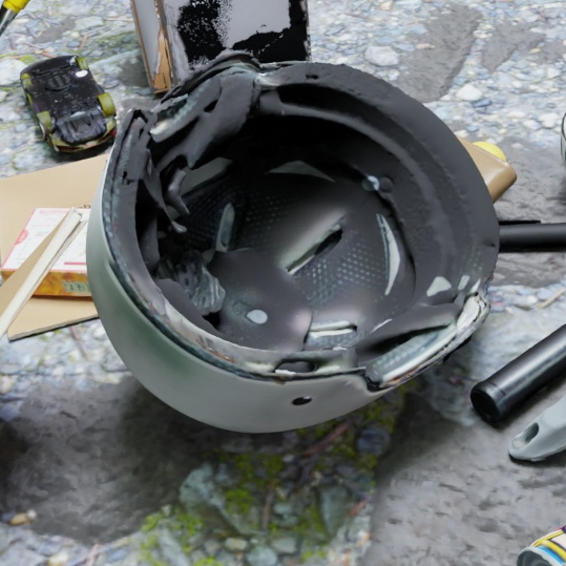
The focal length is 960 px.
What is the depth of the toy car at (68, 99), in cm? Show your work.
Edges: (51, 57), (91, 149)
Real size: about 9.4 cm
Size in the image = sqrt((91 - 51)^2 + (149 - 57)^2) = 100 px
Depth = focal length * real size / size in the image = 960 * 9.4 / 100 = 90.2 cm
